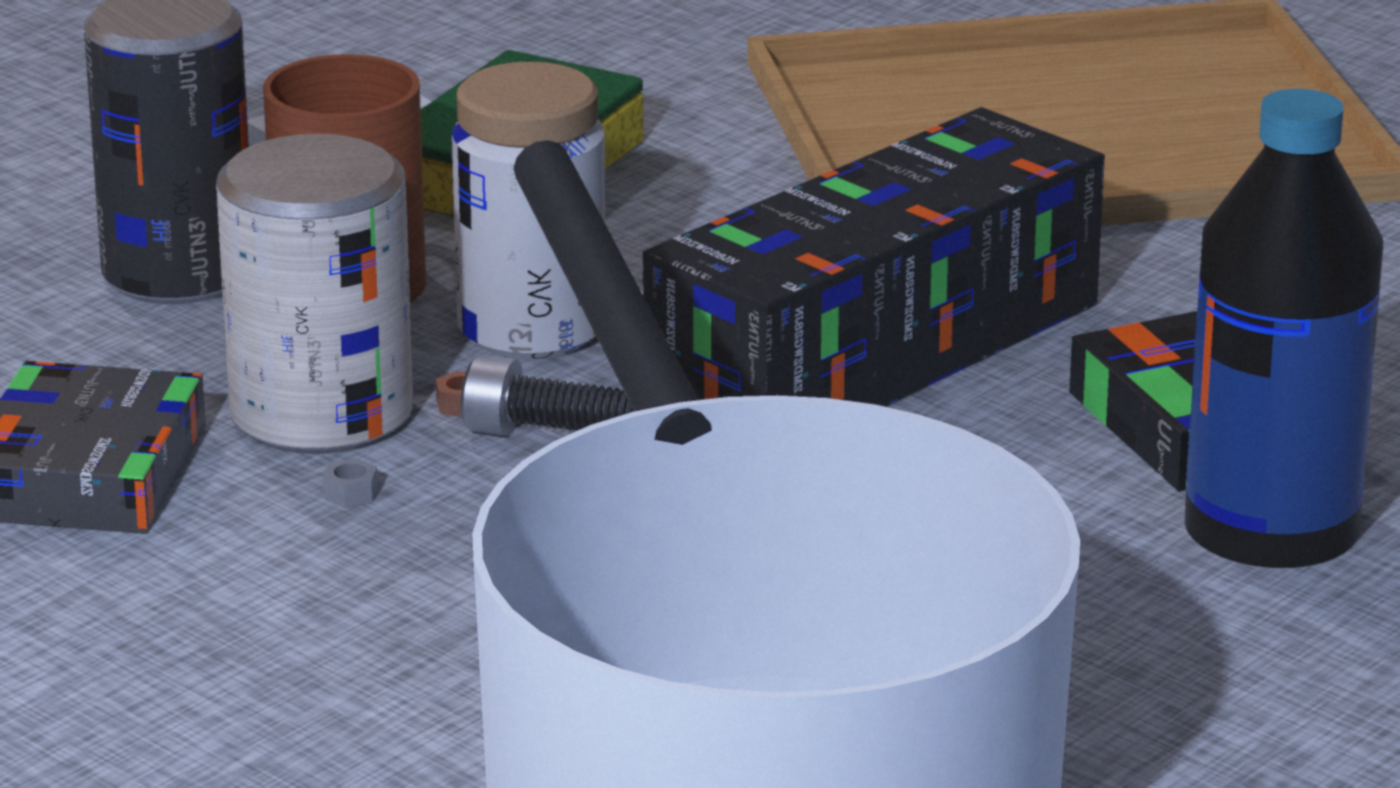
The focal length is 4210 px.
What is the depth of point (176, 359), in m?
1.749
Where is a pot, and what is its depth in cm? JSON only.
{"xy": [761, 580], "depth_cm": 150.2}
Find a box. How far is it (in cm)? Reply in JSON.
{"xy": [95, 444], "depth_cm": 162.9}
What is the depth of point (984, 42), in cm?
203.9
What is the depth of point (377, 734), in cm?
149.1
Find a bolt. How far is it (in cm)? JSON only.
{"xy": [531, 399], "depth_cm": 167.5}
